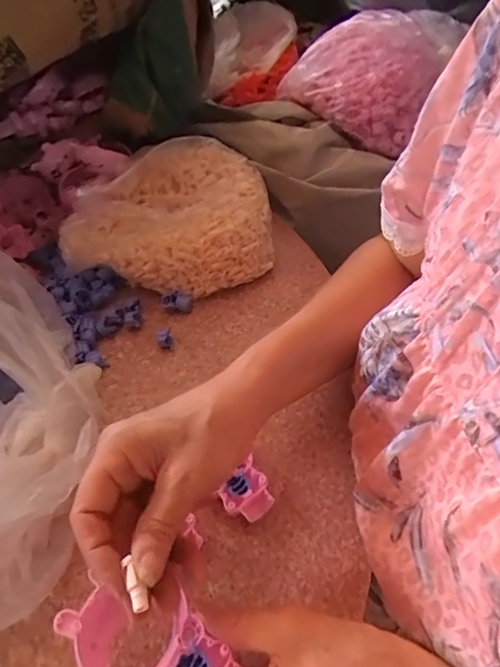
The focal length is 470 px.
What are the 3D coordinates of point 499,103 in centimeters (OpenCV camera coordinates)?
(11.3, -10.4, 21.4)

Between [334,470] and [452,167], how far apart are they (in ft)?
0.744

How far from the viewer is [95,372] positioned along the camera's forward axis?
1.226 ft

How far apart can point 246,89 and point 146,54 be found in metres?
0.246

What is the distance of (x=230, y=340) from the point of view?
0.461 meters

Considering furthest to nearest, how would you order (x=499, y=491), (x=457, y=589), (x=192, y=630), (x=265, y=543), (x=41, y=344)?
(x=41, y=344)
(x=265, y=543)
(x=192, y=630)
(x=457, y=589)
(x=499, y=491)

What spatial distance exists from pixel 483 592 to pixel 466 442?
0.066m

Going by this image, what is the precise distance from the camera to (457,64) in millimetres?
250

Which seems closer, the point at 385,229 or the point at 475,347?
the point at 475,347

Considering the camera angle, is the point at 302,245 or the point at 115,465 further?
the point at 302,245

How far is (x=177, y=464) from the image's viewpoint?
0.816 feet

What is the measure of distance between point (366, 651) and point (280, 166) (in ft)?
1.702

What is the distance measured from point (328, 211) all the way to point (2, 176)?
0.417m

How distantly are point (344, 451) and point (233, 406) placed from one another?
0.149 m

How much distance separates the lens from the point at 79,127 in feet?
2.206

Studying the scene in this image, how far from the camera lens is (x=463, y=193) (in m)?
0.230

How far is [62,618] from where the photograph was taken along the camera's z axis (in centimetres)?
25.8

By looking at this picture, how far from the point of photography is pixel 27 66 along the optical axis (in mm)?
476

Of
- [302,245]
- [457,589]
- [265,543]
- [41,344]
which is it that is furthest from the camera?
[302,245]

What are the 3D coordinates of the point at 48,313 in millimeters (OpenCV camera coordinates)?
(-175, -17, 411)

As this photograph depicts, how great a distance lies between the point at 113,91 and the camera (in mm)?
616

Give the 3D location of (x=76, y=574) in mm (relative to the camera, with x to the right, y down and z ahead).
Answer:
(-119, 165, 324)

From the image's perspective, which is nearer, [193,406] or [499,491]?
[499,491]
